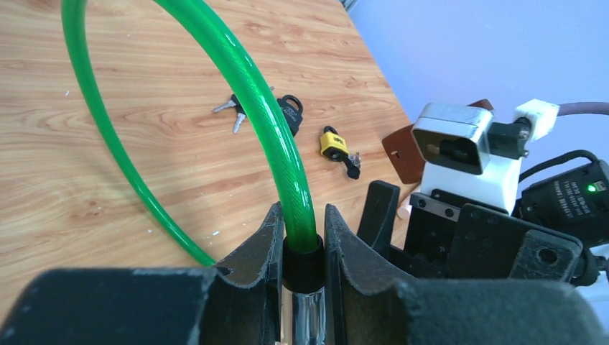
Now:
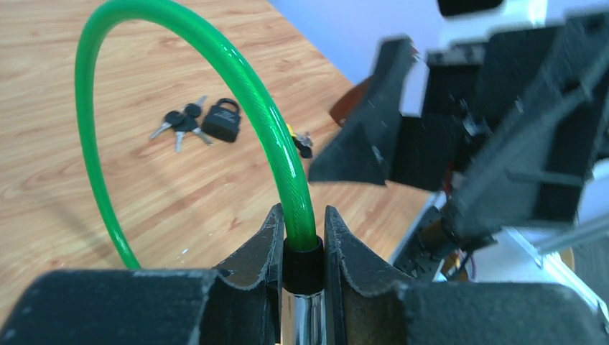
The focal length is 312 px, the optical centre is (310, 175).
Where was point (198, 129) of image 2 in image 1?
hidden
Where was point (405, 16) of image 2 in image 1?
[482, 70]
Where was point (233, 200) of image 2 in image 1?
[273, 197]
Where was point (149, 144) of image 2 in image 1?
[210, 116]
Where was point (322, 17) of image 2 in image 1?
[397, 48]
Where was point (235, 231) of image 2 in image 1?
hidden
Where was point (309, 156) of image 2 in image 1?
[356, 177]
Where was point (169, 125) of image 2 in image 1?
[233, 104]
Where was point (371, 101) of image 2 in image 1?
moved
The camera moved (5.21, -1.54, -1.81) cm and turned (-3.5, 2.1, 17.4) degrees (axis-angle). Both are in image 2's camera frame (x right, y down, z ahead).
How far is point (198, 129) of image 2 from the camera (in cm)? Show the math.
Same point in image 1: hidden, so can't triangulate
Depth ≈ 48.3 cm
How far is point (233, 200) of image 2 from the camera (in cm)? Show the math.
Same point in image 1: (273, 197)
Lens distortion: small
Corrected for the turn = (273, 197) rotated by (3.5, -2.1, -17.4) degrees = (267, 190)
Parallax in x = 267 - 233 = 34 px
Pixels from centre = 267 - 310 = -43 px
Depth = (focal length * move right - pixels from centre * move ahead) / parallax = (312 * 5.21 - (-43) * (-1.81)) / 34 = (1625.52 - 77.83) / 34 = 1547.69 / 34 = 45.5 cm
